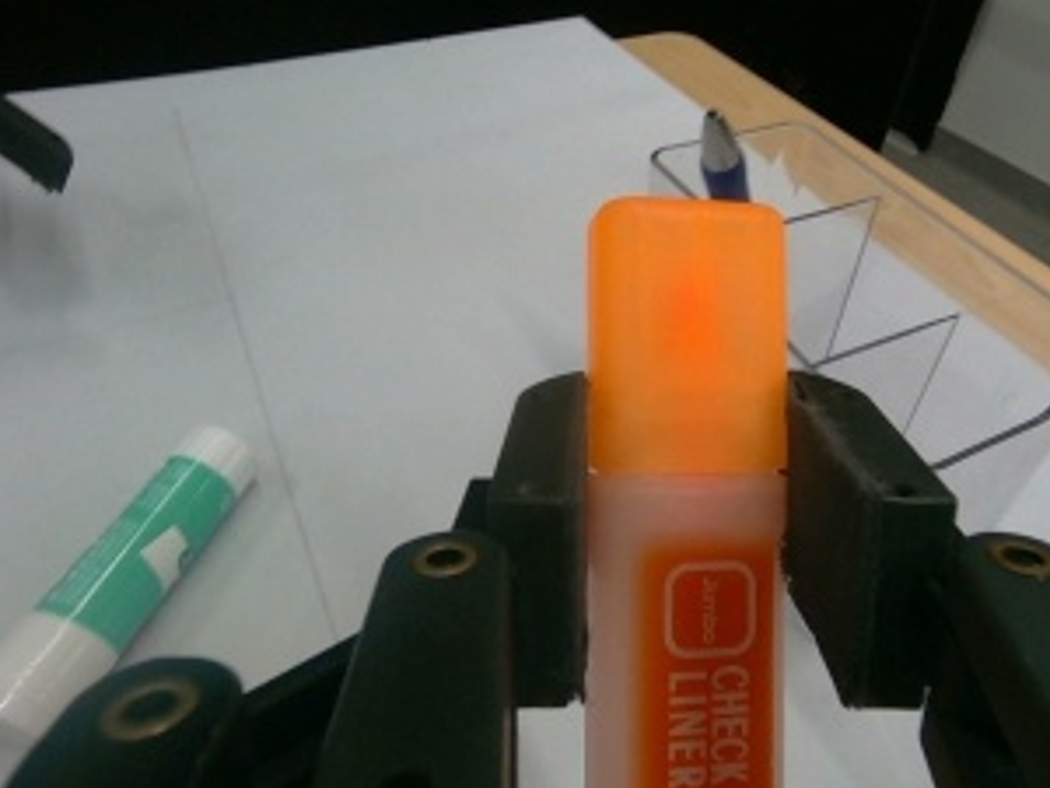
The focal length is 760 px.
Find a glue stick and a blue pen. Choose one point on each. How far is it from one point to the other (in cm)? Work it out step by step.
Glue stick: pixel (113, 569), depth ≈ 20.8 cm
Blue pen: pixel (722, 152), depth ≈ 18.8 cm
Offset across the image ≈ 19.7 cm
Depth offset = 20.8 − 18.8 = 2.0 cm
Straight-line distance = √(offset across the image² + depth offset²) = √(19.7² + 2.0²) = 19.8 cm
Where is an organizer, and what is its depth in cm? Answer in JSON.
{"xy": [946, 351], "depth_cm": 22.3}
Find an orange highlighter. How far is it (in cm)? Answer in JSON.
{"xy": [687, 411], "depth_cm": 9.5}
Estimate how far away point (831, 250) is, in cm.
23.4
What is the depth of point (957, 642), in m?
0.069
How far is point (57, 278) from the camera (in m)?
0.334
